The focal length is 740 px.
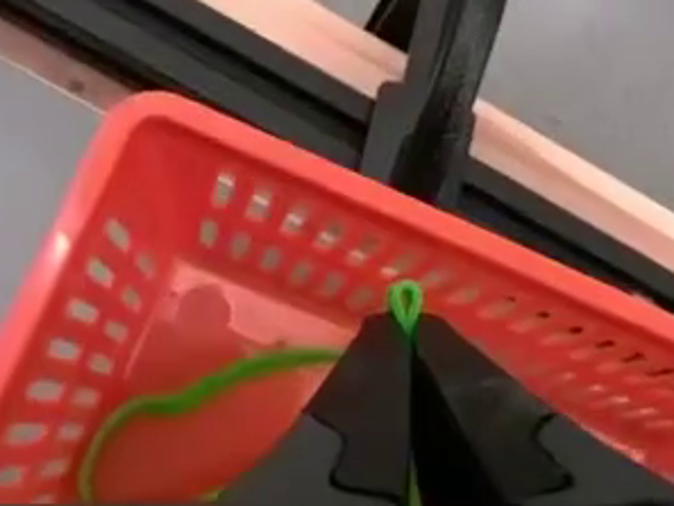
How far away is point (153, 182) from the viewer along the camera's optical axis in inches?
5.01

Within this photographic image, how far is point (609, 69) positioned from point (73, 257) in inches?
49.08

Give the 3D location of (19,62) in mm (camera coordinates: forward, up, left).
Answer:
(166, 44, 72)

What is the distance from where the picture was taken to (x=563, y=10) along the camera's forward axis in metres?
1.215

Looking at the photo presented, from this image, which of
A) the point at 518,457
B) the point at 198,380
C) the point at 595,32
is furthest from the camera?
the point at 595,32

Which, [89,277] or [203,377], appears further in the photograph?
[203,377]

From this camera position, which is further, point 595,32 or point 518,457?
point 595,32

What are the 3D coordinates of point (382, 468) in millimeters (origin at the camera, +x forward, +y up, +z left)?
(64, -18, -4)

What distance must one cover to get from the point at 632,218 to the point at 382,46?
7.9cm

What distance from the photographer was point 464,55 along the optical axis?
0.145 m

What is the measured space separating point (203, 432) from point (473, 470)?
98 mm

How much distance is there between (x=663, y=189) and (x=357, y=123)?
1162 millimetres

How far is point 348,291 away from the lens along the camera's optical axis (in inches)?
6.09

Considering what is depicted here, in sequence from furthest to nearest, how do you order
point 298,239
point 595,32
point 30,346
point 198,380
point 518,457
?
point 595,32, point 198,380, point 298,239, point 30,346, point 518,457

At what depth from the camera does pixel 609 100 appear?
1.202 metres

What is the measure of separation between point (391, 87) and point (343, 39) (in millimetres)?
24

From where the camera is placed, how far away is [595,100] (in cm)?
119.6

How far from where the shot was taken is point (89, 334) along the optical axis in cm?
12.9

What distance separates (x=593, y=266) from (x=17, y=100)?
0.139 metres

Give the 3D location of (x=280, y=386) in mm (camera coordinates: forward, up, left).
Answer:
(163, -29, 12)

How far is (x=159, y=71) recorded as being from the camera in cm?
16.0

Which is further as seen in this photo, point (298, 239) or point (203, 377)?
point (203, 377)

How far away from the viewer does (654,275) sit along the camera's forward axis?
7.11 inches
